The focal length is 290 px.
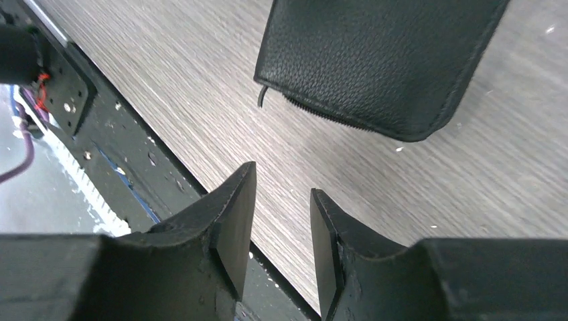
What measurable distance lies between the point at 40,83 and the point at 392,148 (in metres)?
0.374

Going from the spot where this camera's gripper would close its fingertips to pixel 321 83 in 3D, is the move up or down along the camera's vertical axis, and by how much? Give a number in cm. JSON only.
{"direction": "up", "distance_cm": 5.7}

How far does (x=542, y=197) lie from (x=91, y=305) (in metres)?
0.188

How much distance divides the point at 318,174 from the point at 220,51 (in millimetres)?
120

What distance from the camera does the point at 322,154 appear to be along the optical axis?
0.194 m

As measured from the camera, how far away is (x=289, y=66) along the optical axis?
6.16 inches

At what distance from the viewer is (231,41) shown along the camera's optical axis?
8.46 inches

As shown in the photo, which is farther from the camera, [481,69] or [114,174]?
[114,174]

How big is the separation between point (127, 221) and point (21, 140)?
0.225 meters

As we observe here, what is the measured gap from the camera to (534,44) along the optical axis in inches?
5.41

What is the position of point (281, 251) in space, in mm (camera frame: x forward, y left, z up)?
(220, 3, -69)

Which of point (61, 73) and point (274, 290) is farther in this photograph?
point (61, 73)

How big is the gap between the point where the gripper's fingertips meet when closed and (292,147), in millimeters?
61

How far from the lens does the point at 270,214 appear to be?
8.66 inches

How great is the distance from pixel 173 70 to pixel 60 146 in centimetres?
20.3

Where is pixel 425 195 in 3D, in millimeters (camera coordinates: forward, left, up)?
(169, -82, -20)

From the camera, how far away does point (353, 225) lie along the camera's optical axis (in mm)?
93

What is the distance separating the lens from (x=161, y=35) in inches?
9.68

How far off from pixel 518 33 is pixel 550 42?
14 millimetres

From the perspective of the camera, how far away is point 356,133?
182 millimetres

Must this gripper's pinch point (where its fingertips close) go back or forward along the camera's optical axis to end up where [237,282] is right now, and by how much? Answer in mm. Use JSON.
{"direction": "back", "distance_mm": 49}

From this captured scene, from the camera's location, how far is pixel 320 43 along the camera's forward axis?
0.147 metres

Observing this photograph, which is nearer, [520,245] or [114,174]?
[520,245]

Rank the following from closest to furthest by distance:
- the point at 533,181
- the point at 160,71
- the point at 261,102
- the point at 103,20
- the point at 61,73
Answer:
1. the point at 533,181
2. the point at 261,102
3. the point at 160,71
4. the point at 103,20
5. the point at 61,73

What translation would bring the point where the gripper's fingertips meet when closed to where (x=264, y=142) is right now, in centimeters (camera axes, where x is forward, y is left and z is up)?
(6.4, 1.3, 3.1)

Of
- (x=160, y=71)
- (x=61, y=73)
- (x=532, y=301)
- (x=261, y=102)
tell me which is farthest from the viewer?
(x=61, y=73)

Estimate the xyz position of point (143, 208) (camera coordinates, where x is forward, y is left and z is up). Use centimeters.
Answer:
(28.0, 13.8, -4.5)
